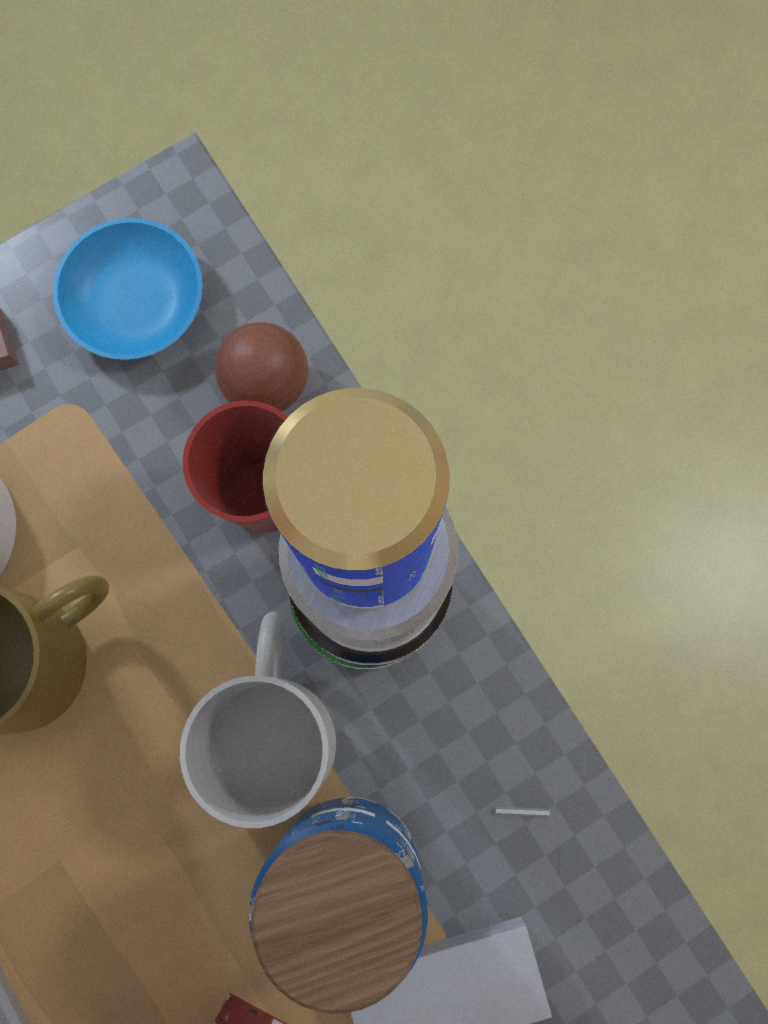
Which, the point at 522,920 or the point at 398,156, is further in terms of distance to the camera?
the point at 398,156

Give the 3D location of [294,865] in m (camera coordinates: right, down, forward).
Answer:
(-0.040, 0.159, 0.463)

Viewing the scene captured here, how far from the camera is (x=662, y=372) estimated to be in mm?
1475

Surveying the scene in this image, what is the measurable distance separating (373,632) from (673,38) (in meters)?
1.457

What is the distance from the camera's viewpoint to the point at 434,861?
604 mm

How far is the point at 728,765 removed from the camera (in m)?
1.378

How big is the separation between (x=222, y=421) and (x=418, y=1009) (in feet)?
1.117

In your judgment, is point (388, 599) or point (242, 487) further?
point (242, 487)

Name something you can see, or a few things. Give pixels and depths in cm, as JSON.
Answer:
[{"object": "block", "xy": [468, 982], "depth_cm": 56.9}, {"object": "mug", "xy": [258, 742], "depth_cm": 61.3}]

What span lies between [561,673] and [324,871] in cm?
97.7

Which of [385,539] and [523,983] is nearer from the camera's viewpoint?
[385,539]

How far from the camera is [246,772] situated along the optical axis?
61.0 cm

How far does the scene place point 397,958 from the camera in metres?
0.456

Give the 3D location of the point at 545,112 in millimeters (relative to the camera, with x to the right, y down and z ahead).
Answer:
(243, -600, 1548)

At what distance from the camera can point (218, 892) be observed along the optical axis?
1.974ft

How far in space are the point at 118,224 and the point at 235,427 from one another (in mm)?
176

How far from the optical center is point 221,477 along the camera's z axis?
613 mm

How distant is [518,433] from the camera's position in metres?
1.460
